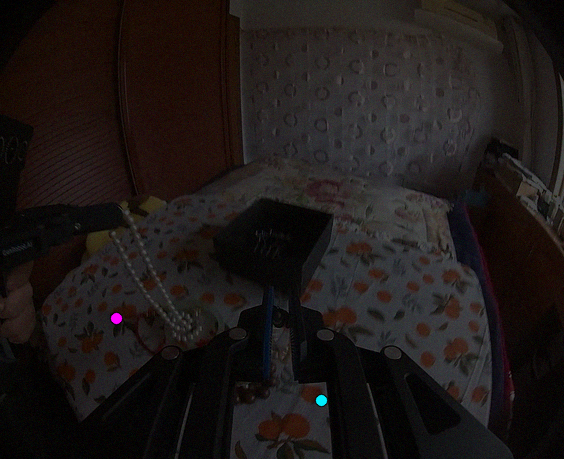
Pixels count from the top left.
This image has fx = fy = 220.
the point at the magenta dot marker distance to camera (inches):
9
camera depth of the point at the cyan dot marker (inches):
6
